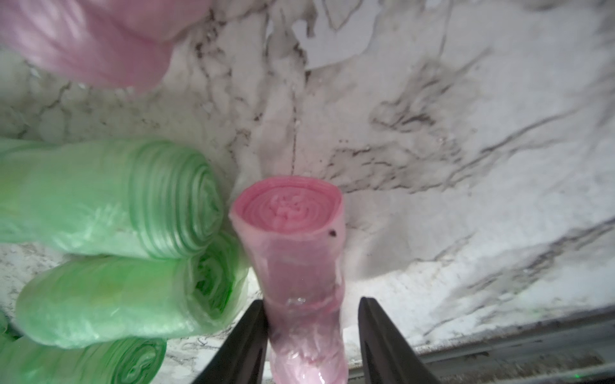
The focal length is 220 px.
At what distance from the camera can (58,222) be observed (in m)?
0.066

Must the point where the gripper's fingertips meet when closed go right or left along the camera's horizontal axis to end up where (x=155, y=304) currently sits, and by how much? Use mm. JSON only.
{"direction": "left", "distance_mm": 58}

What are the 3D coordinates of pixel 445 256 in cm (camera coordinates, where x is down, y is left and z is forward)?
(2.8, -6.1, 9.7)

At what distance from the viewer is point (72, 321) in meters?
0.093

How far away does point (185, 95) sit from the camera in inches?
3.01

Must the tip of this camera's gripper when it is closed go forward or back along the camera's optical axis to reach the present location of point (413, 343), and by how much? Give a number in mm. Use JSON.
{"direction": "forward", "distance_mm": 33}

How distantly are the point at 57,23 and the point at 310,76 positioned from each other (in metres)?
0.057

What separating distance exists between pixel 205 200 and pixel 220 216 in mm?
11

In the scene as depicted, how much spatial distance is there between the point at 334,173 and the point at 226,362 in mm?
67

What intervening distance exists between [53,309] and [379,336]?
13.8cm

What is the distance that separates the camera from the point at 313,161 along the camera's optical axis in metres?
0.083

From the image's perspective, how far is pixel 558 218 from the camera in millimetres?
83

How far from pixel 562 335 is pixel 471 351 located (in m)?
0.052

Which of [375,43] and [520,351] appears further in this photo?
[520,351]

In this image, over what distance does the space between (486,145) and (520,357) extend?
15.0cm

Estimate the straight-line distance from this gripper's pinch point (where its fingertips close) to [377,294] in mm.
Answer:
39

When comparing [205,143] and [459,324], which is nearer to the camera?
[205,143]

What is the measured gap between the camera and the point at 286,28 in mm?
65

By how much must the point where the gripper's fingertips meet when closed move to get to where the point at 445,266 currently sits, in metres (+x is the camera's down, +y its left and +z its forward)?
(-0.018, -0.062, 0.004)

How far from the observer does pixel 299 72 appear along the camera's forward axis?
0.070 m

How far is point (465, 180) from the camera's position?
0.263 feet

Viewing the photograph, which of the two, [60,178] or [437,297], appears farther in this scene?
[437,297]

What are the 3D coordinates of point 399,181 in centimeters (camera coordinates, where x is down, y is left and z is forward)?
(-0.3, -3.5, 8.3)

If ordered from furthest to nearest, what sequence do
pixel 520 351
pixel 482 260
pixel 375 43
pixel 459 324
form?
pixel 520 351 → pixel 459 324 → pixel 482 260 → pixel 375 43

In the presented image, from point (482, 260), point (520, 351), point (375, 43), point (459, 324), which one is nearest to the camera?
point (375, 43)

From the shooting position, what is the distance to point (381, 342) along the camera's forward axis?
0.068 m

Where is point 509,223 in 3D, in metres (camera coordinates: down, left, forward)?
(0.012, -0.081, 0.086)
